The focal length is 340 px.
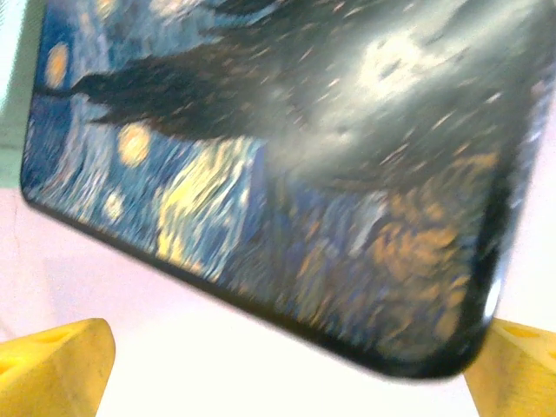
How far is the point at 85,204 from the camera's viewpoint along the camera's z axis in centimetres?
11.8

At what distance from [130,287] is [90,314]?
0.190 ft

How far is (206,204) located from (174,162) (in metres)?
0.017

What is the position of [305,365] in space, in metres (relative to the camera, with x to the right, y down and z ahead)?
(0.013, 0.077, 0.164)

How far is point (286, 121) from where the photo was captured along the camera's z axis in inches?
2.99

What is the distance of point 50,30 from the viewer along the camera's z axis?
139 millimetres

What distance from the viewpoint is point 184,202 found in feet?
0.302

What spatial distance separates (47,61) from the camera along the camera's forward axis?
0.139m

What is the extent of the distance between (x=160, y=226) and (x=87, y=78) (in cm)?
6.7

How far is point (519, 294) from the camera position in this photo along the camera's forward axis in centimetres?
12.0

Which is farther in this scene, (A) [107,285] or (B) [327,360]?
(A) [107,285]

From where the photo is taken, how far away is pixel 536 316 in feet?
0.383

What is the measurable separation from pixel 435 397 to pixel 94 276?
248 millimetres

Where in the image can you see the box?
[304,174]

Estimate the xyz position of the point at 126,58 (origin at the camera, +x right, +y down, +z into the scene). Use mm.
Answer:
(-49, -48, 109)

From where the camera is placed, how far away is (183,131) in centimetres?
9.3

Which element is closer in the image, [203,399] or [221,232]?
[221,232]

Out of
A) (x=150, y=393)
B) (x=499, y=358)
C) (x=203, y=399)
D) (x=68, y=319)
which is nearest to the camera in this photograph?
(x=499, y=358)
